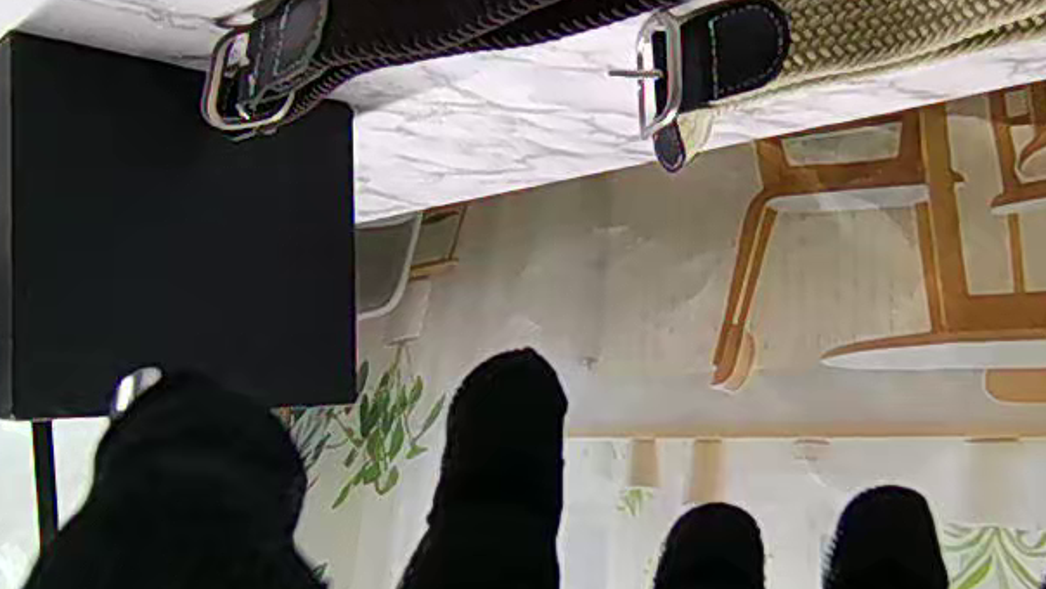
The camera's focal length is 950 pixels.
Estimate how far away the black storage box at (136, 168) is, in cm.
38.1
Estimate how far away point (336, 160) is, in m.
0.448
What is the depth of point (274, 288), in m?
0.425
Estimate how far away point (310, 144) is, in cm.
43.7
